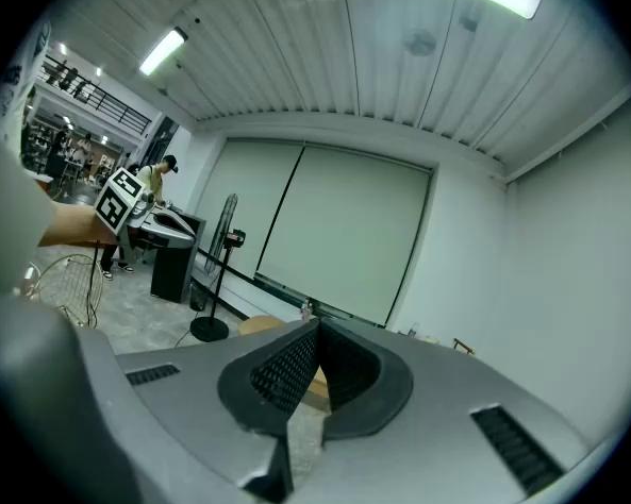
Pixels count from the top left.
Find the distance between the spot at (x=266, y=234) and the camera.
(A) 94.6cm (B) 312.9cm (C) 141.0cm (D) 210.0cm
(D)
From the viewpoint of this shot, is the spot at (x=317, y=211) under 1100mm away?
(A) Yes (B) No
(B)
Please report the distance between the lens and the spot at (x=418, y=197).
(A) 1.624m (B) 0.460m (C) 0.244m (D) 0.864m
(A)
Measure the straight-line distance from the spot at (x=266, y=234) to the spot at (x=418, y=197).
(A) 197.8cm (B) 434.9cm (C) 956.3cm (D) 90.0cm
(A)
